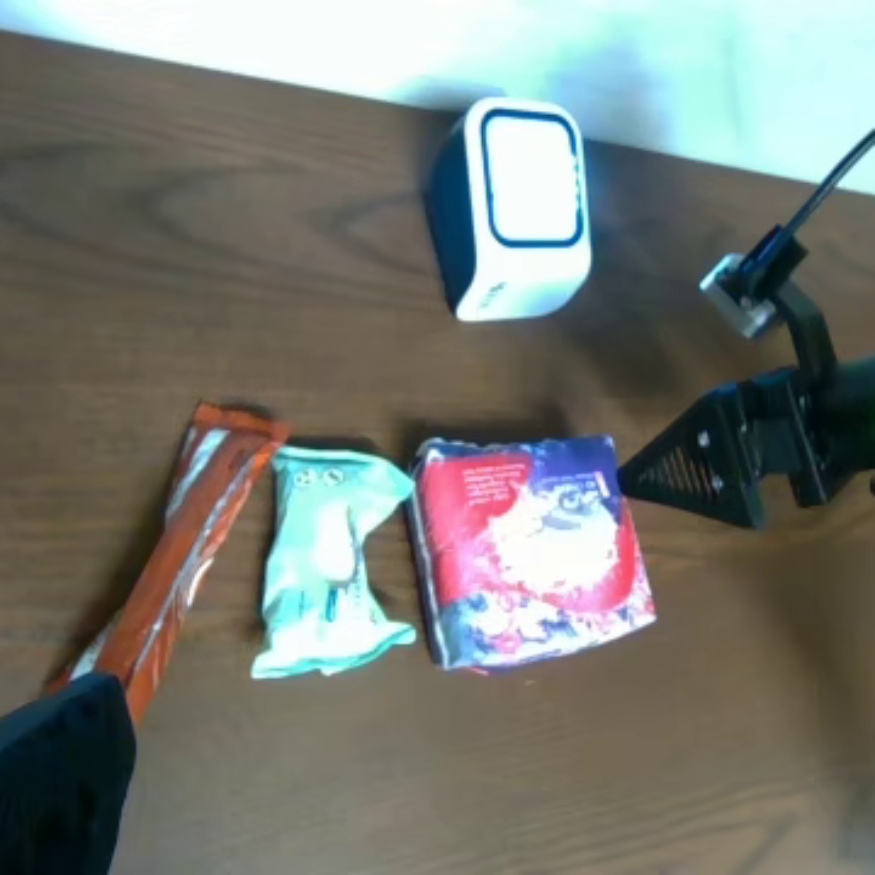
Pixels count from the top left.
Question: If the image were flipped top-to-bottom, would the packet seen at (343,489) lie to the left or right of the bar wrapper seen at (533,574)?
A) right
B) left
Answer: B

Question: A box must be placed so both the packet seen at (343,489) and the bar wrapper are to its right in the image. Which one should it sit just beside, the bar wrapper or the packet seen at (343,489)?
A) the packet
B) the bar wrapper
Answer: A

